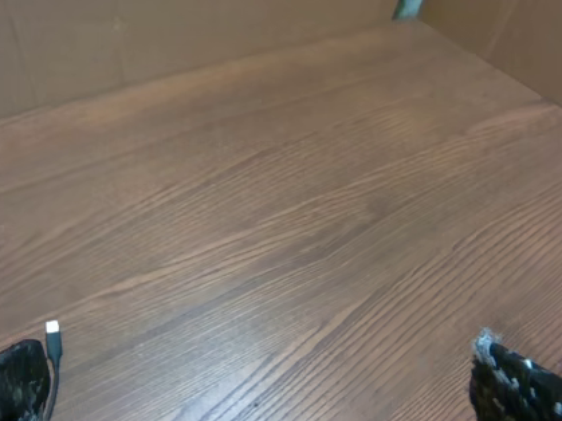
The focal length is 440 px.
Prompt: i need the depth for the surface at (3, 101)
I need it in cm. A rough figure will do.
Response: 65cm

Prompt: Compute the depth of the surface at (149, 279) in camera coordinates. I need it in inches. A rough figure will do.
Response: 20in

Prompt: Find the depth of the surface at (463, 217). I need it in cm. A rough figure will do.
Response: 65cm

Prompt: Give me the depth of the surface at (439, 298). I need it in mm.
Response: 555mm

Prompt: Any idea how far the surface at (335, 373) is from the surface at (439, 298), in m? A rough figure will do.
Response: 0.17m

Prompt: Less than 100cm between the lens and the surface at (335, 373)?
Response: Yes

